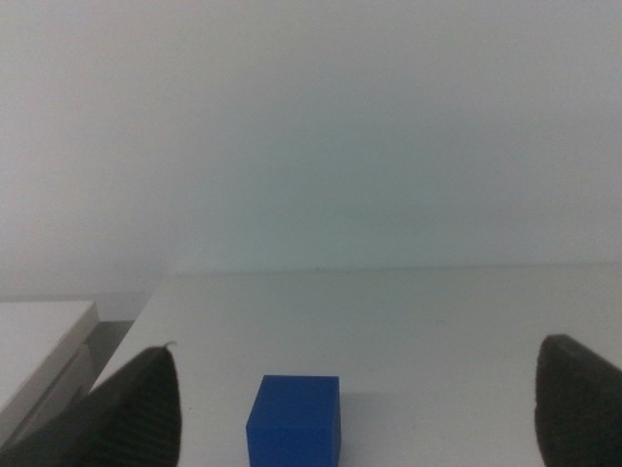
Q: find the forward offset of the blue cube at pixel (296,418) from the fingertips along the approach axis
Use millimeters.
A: Still 177 mm.
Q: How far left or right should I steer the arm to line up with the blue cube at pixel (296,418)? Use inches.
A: About 1.1 in left.
